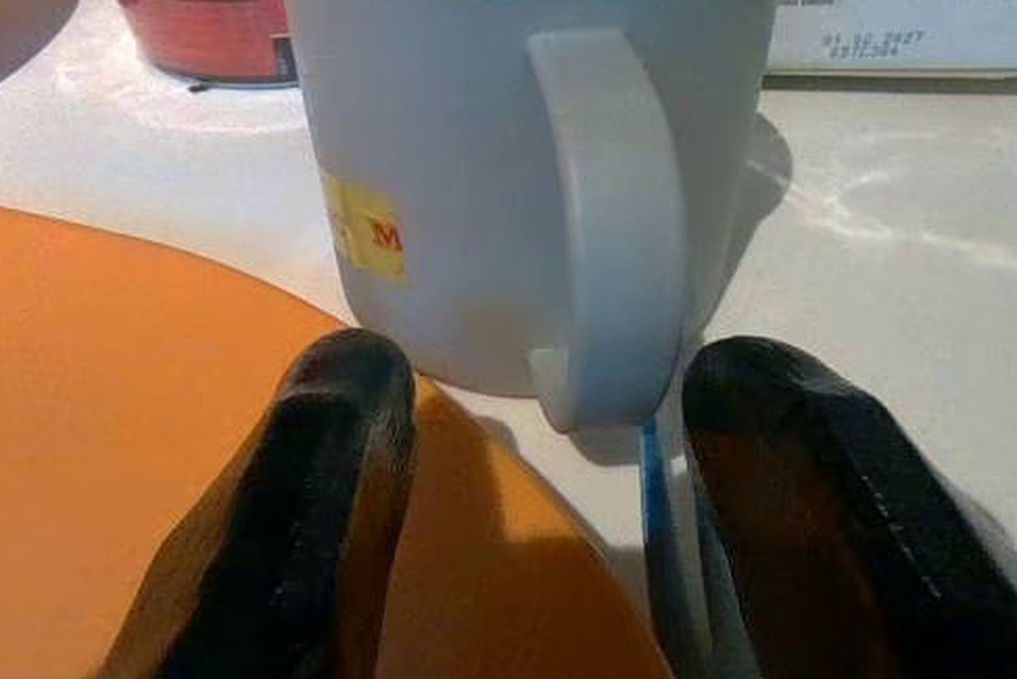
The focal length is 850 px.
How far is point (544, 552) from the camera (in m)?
0.106
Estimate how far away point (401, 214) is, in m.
0.126
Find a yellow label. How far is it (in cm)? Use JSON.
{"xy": [364, 216], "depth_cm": 13.3}
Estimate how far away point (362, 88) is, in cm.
11.5
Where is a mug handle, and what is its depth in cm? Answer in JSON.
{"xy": [604, 372], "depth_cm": 9.6}
